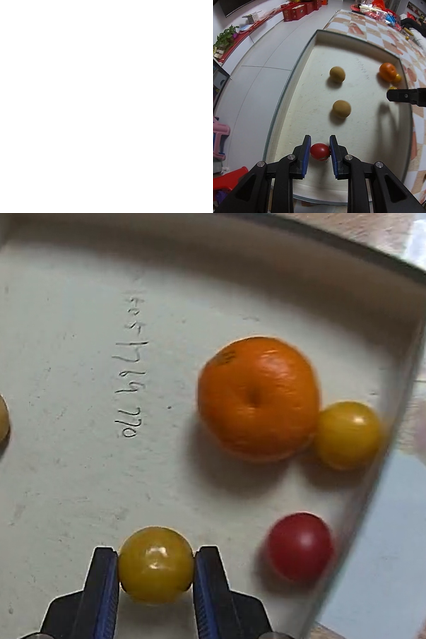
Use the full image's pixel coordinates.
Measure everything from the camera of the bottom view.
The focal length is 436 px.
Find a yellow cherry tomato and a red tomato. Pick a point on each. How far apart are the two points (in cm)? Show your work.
Yellow cherry tomato: at (156, 564), depth ≈ 11.2 cm
Red tomato: at (299, 547), depth ≈ 12.3 cm
Difference across the image ≈ 4.3 cm
Depth difference = 12.3 - 11.2 = 1.1 cm
Straight-line distance = sqrt(difference across the image^2 + depth difference^2) = sqrt(4.3^2 + 1.1^2) = 4.4 cm
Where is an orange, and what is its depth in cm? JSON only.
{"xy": [257, 398], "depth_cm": 11.9}
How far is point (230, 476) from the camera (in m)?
0.15
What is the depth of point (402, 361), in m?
0.14
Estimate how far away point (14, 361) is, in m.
0.19
